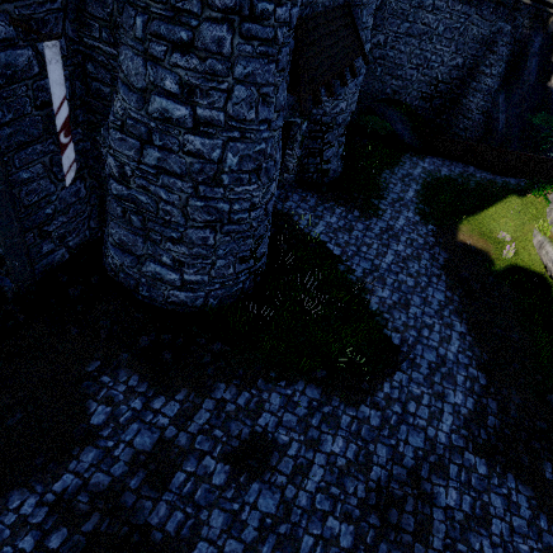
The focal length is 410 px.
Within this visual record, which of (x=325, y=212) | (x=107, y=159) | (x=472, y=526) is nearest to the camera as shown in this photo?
(x=472, y=526)

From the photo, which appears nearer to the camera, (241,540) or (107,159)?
(241,540)

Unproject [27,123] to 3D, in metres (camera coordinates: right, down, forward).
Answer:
(-4.84, -3.01, 8.56)

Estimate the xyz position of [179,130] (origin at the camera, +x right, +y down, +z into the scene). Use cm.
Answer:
(-185, -288, 820)

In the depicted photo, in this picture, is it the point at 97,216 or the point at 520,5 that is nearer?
the point at 97,216

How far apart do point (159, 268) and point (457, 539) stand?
357 inches

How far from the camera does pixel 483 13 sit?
2016 centimetres

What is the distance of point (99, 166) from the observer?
10.7 metres

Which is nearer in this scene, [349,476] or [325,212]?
[349,476]

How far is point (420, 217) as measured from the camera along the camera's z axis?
17.1m

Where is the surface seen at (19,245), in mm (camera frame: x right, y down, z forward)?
(-5511, -680, 9475)

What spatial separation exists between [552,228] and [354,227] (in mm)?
8978

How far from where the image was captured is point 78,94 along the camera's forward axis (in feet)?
30.7

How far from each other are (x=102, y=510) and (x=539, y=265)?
1694 cm

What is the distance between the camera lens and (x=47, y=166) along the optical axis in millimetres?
9500

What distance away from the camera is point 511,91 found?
22.3 m

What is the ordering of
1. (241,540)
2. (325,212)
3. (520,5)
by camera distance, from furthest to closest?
(520,5) > (325,212) > (241,540)

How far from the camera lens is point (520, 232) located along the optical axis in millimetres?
16960

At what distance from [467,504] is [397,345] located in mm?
4321

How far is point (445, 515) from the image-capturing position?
8.44 m

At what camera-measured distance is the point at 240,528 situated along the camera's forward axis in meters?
7.76

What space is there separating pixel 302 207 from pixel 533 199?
11373mm

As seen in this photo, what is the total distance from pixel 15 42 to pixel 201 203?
4.09 meters
